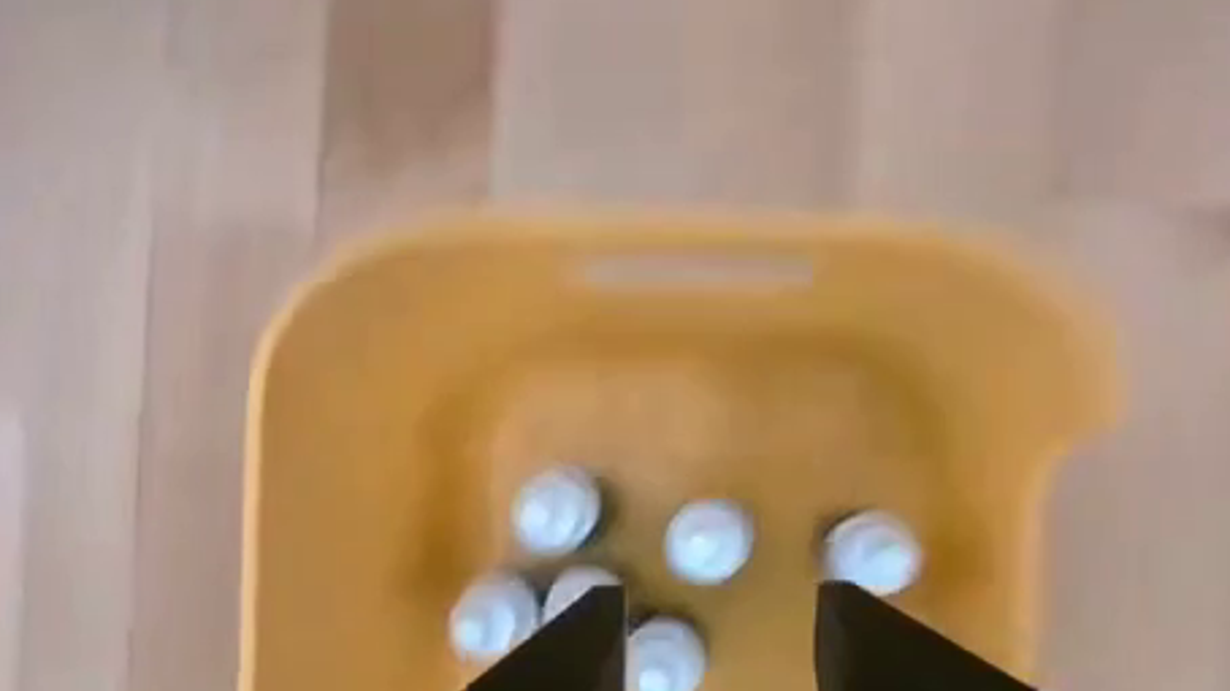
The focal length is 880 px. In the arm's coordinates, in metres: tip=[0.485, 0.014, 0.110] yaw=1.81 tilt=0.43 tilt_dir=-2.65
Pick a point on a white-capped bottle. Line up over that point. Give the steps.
White-capped bottle: at (871, 551)
Spot straight below the gripper: (741, 583)
Error right in the image ≈ 0.027 m
Error up in the image ≈ 0.008 m
Image right, in the arm's axes = (cos(yaw), sin(yaw)) = (cos(1.81), sin(1.81)) = (-0.237, 0.972)
Image up, in the arm's axes = (-sin(yaw), cos(yaw)) = (-0.972, -0.237)
Move = error right × image right + error up × image up = 0.027 × (-0.237, 0.972) + 0.008 × (-0.972, -0.237) = (-0.014, 0.024) m
Target = tip + move = (0.485, 0.014) + (-0.014, 0.024) = (0.471, 0.038) m
Distance to move = √((-0.014)² + 0.024²) = 0.028 m
Already lined up (within 0.02 m)? 0.028 ≥ 0.02, so no
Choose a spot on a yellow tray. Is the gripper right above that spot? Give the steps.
Yellow tray: at (816, 369)
Spot straight below the gripper: (741, 583)
Error right in the image ≈ 0.019 m
Error up in the image ≈ 0.051 m
Image right, in the arm's axes = (cos(yaw), sin(yaw)) = (cos(1.81), sin(1.81)) = (-0.237, 0.972)
Image up, in the arm's axes = (-sin(yaw), cos(yaw)) = (-0.972, -0.237)
Move = error right × image right + error up × image up = 0.019 × (-0.237, 0.972) + 0.051 × (-0.972, -0.237) = (-0.054, 0.006) m
Target = tip + move = (0.485, 0.014) + (-0.054, 0.006) = (0.431, 0.020) m
Distance to move = √((-0.054)² + 0.006²) = 0.054 m
Lined up (within 0.02 m)? 0.054 ≥ 0.02, so no
